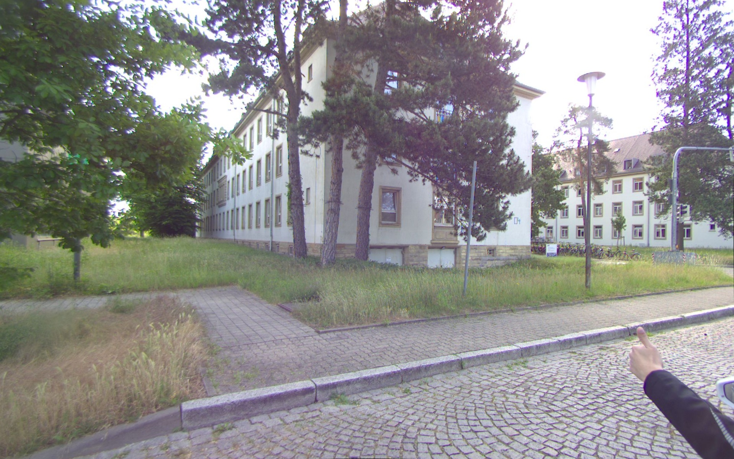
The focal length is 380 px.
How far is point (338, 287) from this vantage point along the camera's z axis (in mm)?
7621

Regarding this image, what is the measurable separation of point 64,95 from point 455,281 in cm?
691

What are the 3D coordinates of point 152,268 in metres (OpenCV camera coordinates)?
(-6.24, 1.00, 10.81)

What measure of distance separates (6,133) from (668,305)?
1230 cm

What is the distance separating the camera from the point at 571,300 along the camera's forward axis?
28.2 feet

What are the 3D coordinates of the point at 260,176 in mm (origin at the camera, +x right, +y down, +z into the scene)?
(-9018, -4420, 31016)

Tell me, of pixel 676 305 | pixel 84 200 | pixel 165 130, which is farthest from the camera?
pixel 676 305

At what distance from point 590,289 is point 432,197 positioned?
1054 centimetres

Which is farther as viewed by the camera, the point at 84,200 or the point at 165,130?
the point at 84,200

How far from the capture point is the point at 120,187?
182 inches

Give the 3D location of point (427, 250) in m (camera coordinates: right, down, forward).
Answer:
(3.65, 1.12, 23.85)

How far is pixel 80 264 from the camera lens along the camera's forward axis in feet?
35.8

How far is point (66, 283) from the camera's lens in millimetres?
8809

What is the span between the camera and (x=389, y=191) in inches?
961

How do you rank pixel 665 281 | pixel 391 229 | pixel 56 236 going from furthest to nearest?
pixel 391 229 → pixel 665 281 → pixel 56 236

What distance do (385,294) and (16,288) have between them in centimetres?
819

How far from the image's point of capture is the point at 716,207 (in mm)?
27389

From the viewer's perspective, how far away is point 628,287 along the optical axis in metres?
10.3

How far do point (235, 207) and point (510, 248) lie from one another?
27991mm

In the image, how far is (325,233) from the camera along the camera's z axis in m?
14.5

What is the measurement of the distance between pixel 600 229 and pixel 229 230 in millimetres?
57630

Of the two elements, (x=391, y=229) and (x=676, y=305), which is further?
(x=391, y=229)

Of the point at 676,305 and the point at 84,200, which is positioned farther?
the point at 676,305
